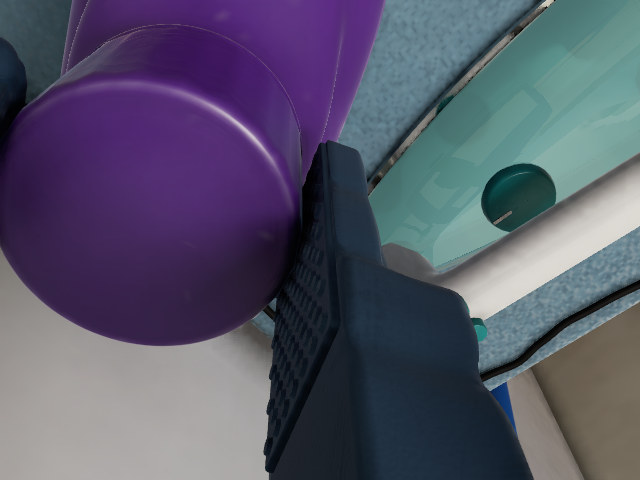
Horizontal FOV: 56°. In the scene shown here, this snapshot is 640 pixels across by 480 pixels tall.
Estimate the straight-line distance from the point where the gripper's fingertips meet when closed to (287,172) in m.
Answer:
0.04

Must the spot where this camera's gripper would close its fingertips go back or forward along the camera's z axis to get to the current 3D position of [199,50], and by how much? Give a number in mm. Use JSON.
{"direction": "back", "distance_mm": 27}

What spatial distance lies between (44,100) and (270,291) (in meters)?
0.05

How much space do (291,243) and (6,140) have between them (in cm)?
5.2

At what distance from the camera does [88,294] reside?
11.8 centimetres

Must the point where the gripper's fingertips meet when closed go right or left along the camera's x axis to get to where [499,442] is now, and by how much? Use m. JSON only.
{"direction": "right", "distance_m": 0.025}

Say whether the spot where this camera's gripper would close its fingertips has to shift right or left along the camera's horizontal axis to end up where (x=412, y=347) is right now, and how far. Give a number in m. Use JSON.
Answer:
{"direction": "right", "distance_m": 0.017}

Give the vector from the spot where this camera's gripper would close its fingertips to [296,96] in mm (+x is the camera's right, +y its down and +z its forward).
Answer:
(0, -26, 8)

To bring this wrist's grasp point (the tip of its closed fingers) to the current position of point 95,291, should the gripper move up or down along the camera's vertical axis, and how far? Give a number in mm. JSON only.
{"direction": "down", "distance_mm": 20}

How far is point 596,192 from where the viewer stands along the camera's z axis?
283 mm

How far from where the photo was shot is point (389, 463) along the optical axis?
0.189ft

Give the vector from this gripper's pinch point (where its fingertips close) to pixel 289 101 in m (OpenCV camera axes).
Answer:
(-0.001, -0.021, -0.005)

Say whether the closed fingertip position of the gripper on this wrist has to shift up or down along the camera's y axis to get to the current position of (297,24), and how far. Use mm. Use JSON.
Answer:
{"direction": "up", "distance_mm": 43}

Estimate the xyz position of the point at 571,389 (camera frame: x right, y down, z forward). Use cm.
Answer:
(55.0, 32.7, 133.0)

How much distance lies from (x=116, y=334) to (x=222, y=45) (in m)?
0.06

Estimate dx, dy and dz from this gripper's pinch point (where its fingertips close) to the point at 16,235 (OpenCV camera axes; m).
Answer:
(-0.050, 0.009, -0.033)

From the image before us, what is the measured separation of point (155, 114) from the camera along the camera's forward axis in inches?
3.95

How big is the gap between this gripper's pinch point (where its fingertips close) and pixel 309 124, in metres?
0.03

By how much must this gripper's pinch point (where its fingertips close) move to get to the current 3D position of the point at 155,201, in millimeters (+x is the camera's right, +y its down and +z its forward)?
(-24, 3, -36)

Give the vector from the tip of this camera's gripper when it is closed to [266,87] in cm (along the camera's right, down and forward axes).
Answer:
(-0.5, -2.1, -2.0)
